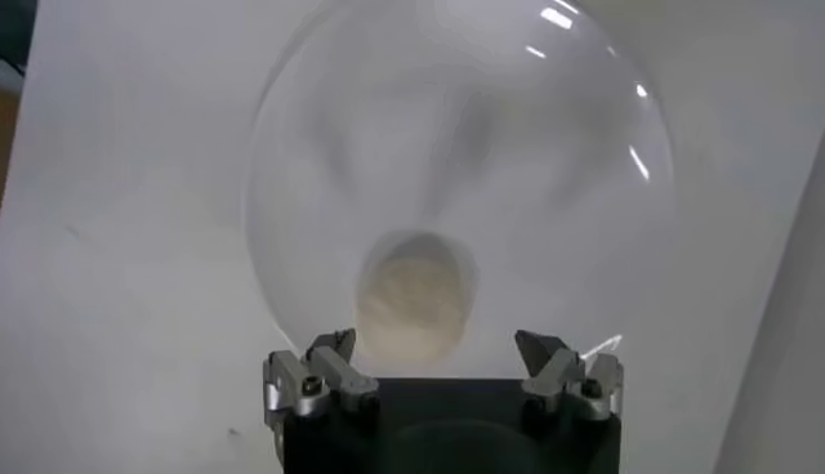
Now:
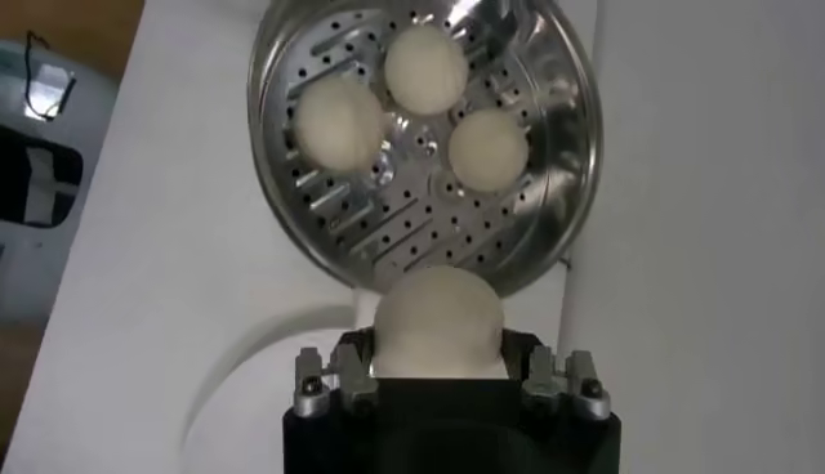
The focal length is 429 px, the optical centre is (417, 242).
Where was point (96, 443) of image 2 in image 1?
[136, 118]
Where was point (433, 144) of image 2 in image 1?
out of view
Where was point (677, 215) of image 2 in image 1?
out of view
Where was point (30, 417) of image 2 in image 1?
[47, 62]
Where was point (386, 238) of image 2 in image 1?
out of view
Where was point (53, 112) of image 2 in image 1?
out of view
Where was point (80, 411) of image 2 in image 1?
[113, 68]
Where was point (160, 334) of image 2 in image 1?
out of view
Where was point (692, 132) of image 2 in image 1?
out of view
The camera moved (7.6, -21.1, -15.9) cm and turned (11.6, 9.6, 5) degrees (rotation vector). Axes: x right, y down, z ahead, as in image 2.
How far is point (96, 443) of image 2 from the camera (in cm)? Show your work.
Same point in image 1: (136, 118)
Lens distortion: small
With the camera's turn undone = (136, 118) rotated by (-11.6, -9.6, -5) degrees = (25, 228)
Shift in y = 228 - 443 = -215 px
Pixels from centre = 228 - 242 = -14 px
Depth = (focal length * move down - pixels from centre * move ahead) / shift = (429 * (-21.1) - (-14) * (-15.9)) / (-215) = (-9051.9 - 222.6) / (-215) = -9274.5 / (-215) = 43.1 cm
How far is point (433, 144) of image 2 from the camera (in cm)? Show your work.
Same point in image 1: out of view, so can't triangulate
Estimated depth ~ 40.4 cm
